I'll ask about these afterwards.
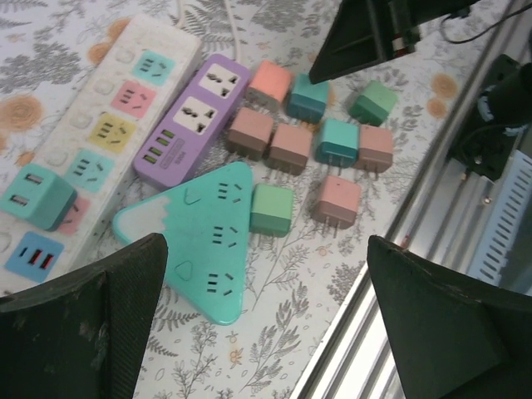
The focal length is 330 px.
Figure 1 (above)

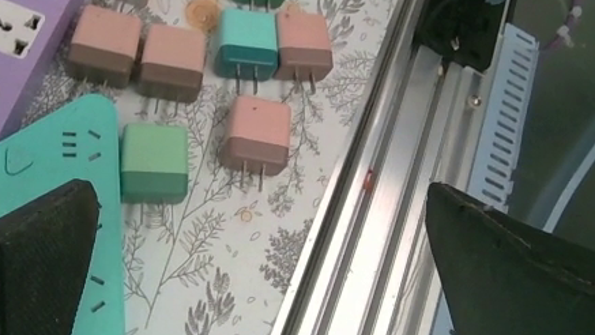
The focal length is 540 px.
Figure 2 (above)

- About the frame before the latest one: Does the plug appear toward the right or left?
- Left
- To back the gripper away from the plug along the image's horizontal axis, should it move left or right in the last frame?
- Right
